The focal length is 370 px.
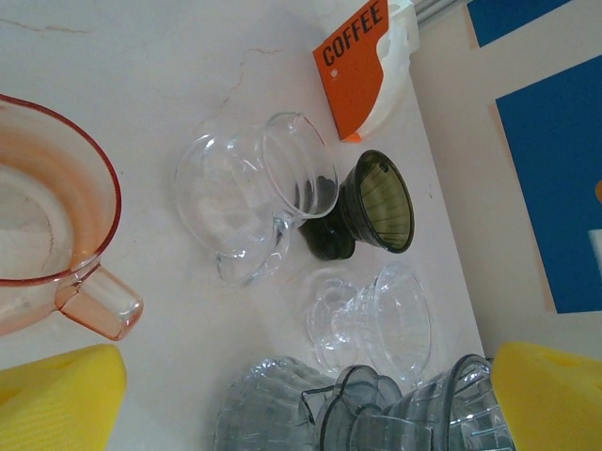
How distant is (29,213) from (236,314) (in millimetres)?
158

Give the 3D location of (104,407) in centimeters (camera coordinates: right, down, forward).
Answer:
(-4.7, 4.3, 8.7)

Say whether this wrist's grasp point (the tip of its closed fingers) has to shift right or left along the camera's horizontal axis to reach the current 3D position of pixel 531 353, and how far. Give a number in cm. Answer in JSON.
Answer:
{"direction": "right", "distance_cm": 5.0}

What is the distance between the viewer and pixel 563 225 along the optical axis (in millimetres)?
646

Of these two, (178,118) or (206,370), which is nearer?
(206,370)

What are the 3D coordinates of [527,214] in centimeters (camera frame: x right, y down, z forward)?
(41.9, -1.9, 68.1)

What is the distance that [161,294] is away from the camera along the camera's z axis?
0.841ft

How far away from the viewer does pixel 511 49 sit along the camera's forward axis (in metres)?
0.686

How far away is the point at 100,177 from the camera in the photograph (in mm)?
172

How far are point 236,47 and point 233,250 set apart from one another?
215 mm

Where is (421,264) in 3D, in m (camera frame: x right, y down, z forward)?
(0.187, 0.062, 0.575)

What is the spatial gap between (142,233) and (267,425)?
0.500 feet

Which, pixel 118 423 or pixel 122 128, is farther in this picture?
pixel 122 128

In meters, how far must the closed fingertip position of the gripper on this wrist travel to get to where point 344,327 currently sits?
0.312

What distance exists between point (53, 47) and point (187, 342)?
8.62 inches

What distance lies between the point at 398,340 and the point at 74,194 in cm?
31.5

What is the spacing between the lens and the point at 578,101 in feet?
2.057

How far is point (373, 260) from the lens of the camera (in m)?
0.474

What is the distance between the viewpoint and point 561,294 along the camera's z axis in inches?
25.76

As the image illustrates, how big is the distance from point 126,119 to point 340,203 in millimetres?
197

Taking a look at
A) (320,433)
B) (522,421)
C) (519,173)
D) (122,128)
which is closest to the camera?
(522,421)

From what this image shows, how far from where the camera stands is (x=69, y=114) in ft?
0.786

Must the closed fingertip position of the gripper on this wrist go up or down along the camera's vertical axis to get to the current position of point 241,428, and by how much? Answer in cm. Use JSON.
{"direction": "down", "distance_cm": 9.9}

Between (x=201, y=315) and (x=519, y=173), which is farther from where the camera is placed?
(x=519, y=173)

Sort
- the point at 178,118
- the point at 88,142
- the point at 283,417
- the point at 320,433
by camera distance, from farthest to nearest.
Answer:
1. the point at 178,118
2. the point at 283,417
3. the point at 320,433
4. the point at 88,142

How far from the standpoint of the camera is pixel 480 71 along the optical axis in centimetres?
72.1

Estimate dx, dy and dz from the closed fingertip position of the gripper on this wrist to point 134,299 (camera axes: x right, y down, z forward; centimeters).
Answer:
(-7.9, -0.1, 7.6)
